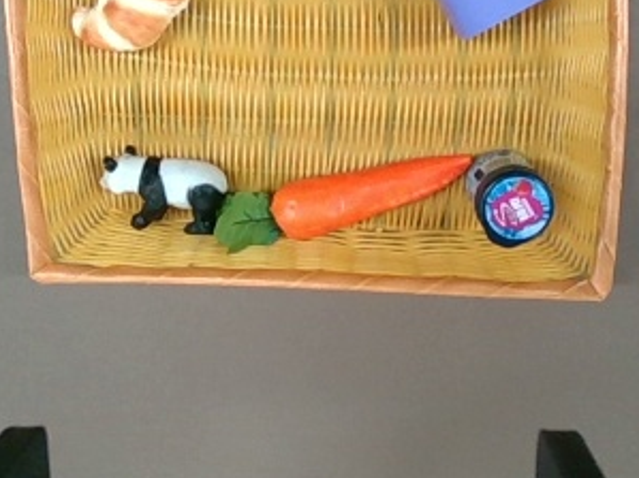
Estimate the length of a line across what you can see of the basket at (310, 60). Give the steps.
Physical size ≈ 39.8 cm
Edges: (12, 68), (625, 78)
Apparent size = √((625 - 12)² + (78 - 68)²) = 613 px
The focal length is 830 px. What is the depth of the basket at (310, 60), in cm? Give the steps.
Distance = focal length · physical size / apparent size = 830 · 39.8 / 613 = 53.9 cm
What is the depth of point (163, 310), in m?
0.626
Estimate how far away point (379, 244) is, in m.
0.590
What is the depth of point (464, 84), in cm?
58.6
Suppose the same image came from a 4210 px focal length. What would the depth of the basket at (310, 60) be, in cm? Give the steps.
Distance = focal length · physical size / apparent size = 4210 · 39.8 / 613 = 273.3 cm
